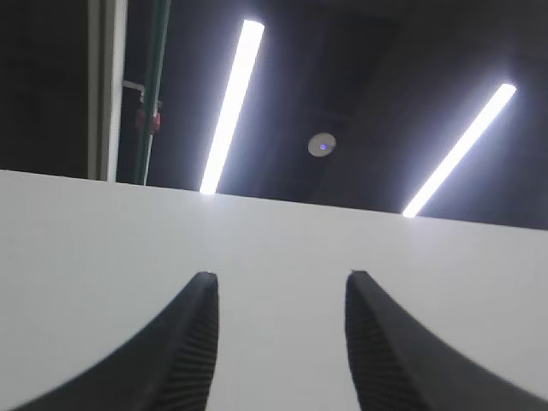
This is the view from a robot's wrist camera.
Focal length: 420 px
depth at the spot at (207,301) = 10.4 cm.
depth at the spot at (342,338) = 76.8 cm.
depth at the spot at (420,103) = 200.9 cm.
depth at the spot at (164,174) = 226.2 cm.
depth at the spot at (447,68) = 186.1 cm.
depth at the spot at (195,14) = 157.3 cm.
